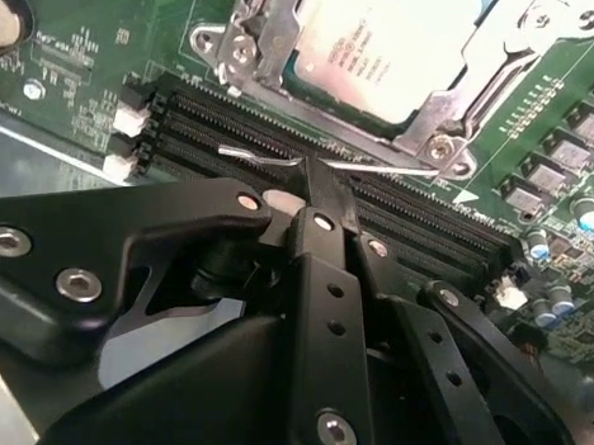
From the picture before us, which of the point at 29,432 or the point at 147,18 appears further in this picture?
the point at 147,18

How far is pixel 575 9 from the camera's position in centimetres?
13.4

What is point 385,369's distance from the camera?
91mm

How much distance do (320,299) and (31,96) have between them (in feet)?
0.49

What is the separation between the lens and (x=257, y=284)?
113 millimetres

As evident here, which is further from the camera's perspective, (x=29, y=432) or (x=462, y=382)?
(x=462, y=382)

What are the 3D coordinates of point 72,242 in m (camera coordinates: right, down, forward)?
(-0.034, 0.003, 0.075)

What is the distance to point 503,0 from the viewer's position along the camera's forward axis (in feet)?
0.43

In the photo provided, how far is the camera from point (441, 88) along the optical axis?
149 mm

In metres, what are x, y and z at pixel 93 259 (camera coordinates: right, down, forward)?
(-0.031, 0.006, 0.075)

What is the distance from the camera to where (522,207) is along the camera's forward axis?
17.2cm

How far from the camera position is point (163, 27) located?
0.516ft

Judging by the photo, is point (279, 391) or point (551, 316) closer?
point (279, 391)

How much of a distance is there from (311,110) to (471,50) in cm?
5.1

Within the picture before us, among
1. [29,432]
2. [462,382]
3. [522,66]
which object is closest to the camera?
[29,432]

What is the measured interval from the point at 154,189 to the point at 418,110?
9.1 centimetres

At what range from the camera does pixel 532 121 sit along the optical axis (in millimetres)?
159

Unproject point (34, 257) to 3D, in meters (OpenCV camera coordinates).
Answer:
(-0.037, 0.005, 0.069)

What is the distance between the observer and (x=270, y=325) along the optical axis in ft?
0.28

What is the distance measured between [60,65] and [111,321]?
136 mm

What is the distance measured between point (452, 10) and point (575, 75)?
0.04 m

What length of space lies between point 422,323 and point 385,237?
3.98 inches

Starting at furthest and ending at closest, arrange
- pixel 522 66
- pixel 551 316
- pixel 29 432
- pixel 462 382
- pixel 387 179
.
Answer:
1. pixel 551 316
2. pixel 387 179
3. pixel 522 66
4. pixel 462 382
5. pixel 29 432
